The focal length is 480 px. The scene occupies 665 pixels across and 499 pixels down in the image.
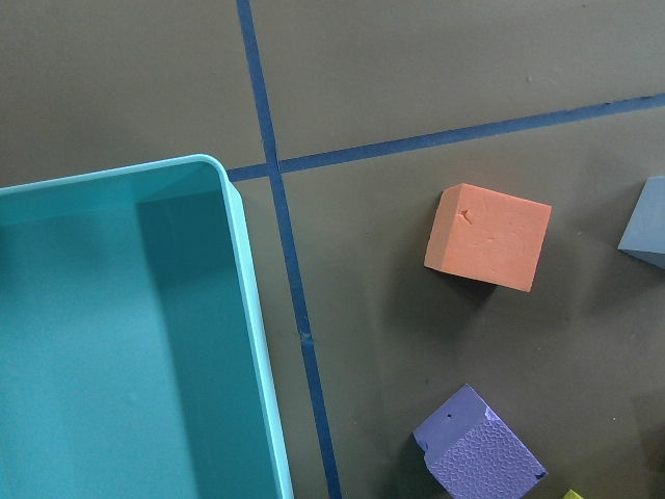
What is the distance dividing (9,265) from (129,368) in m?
0.119

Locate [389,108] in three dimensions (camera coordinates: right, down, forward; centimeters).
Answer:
(4.3, -11.1, 37.2)

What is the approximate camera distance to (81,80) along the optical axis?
363 mm

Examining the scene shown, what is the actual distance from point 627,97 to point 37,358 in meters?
0.500

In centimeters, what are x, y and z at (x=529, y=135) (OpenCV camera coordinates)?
(15.3, -9.1, 37.7)

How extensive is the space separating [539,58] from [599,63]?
47 mm

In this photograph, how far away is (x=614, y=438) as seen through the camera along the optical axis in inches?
15.42

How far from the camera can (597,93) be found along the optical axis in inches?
14.82

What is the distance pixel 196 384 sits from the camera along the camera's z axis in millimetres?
375

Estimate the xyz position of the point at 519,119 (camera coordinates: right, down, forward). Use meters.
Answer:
(0.145, -0.104, 0.376)

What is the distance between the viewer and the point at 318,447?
384 mm

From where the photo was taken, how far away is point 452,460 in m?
0.330

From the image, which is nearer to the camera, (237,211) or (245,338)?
(237,211)

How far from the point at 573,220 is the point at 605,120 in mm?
82

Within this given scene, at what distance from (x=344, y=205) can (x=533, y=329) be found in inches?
7.08

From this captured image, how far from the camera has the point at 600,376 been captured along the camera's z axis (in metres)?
0.389

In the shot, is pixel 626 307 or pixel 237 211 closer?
pixel 237 211

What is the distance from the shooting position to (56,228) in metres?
0.366

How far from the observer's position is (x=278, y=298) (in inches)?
14.84

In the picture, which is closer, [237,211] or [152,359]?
[237,211]

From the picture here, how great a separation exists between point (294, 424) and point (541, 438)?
0.200m
